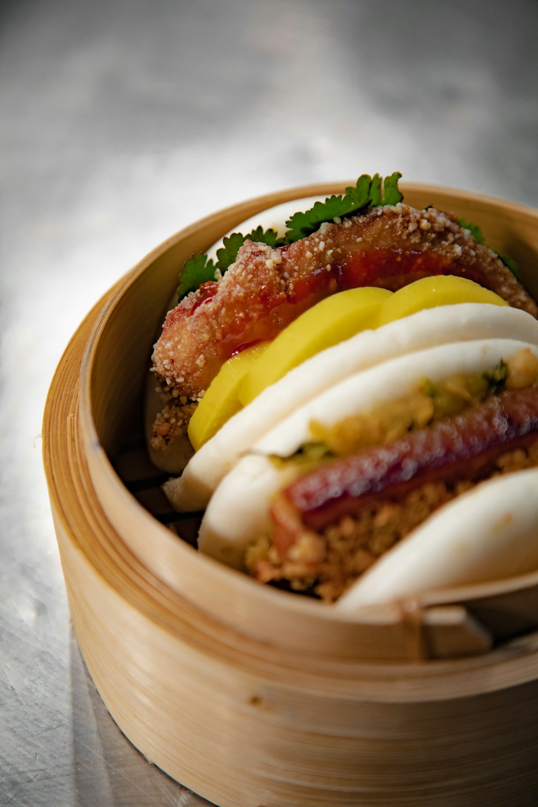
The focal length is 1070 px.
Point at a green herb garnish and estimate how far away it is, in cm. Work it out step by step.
Position in the image: (295, 227)
Endpoints: (179, 279), (400, 176)
Size in pixels = sqrt((400 - 179)^2 + (279 - 176)^2) = 244 px
Actual size ≈ 7.2 cm
Distance from the camera = focal length * actual size / size in pixels = 1070 * 7.2 / 244 = 31.6 cm
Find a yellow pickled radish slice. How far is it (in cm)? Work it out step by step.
Position in the image: (314, 335)
Endpoints: (239, 391), (386, 290)
Size in pixels = sqrt((386 - 239)^2 + (391 - 290)^2) = 178 px
Actual size ≈ 4.7 cm
Distance from the camera = focal length * actual size / size in pixels = 1070 * 4.7 / 178 = 28.3 cm
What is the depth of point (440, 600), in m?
0.232
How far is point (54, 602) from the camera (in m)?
0.356
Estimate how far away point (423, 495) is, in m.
0.255
